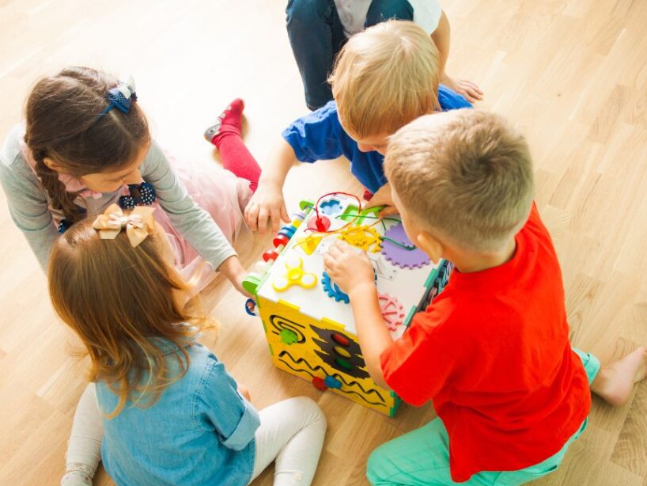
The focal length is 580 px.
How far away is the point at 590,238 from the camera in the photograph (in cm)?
132

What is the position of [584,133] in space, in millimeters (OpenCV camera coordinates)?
(679, -285, 1512)

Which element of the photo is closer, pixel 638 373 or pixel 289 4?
pixel 638 373

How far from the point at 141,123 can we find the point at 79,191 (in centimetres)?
21

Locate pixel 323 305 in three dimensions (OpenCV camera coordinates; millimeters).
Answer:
(-1, 104, 959)

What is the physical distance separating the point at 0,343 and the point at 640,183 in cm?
152

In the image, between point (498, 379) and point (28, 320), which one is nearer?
point (498, 379)

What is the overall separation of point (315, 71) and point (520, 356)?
936 mm

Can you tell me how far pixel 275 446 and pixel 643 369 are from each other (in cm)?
71

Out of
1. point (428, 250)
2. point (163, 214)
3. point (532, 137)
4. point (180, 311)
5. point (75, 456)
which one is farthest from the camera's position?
point (532, 137)

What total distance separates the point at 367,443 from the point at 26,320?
2.63 feet

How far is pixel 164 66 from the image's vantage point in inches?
71.2

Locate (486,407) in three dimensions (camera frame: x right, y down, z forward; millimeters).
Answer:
(236, 237, 834)

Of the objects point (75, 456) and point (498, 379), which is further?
point (75, 456)

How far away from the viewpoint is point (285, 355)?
114 centimetres

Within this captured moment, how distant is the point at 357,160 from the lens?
3.91ft

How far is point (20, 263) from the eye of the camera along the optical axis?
4.62ft

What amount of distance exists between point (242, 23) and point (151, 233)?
131 centimetres

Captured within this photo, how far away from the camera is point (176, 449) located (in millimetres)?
871

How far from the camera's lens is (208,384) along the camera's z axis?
87 cm

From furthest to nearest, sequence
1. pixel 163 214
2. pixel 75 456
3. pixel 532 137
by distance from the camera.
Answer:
1. pixel 532 137
2. pixel 163 214
3. pixel 75 456

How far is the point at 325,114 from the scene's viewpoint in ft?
3.73

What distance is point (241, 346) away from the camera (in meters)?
1.24
